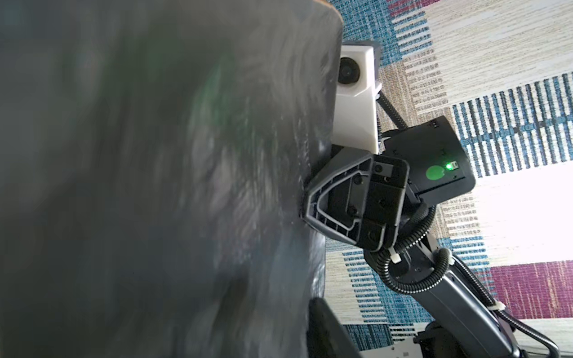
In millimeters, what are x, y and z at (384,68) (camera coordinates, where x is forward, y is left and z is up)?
(689, -214, 236)

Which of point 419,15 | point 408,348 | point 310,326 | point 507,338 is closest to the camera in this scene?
point 310,326

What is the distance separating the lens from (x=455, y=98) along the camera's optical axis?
677 millimetres

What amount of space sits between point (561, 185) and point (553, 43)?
0.267 m

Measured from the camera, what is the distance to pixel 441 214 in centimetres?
76.9

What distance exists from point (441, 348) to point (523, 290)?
0.435m

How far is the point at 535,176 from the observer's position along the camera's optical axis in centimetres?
69.3

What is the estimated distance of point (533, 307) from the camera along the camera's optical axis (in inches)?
31.11

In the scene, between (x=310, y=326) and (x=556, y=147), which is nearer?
(x=310, y=326)

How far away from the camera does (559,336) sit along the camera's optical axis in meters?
0.801

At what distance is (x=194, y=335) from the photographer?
99 millimetres

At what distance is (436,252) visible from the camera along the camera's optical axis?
0.367 m

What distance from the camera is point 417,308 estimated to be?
0.859 m

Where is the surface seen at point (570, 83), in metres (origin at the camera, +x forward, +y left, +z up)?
(0.625, -0.529, 0.174)

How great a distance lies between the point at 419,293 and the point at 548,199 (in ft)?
1.700

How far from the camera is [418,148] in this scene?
0.306 meters

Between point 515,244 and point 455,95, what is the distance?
1.108ft

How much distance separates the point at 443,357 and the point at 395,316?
431 mm

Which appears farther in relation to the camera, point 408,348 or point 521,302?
point 521,302

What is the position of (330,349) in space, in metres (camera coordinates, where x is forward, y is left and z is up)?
(0.084, -0.010, -0.040)

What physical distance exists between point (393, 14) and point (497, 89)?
0.833ft

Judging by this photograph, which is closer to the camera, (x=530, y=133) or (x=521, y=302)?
(x=530, y=133)

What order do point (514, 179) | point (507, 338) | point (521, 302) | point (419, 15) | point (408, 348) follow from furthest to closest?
point (521, 302) → point (514, 179) → point (419, 15) → point (408, 348) → point (507, 338)
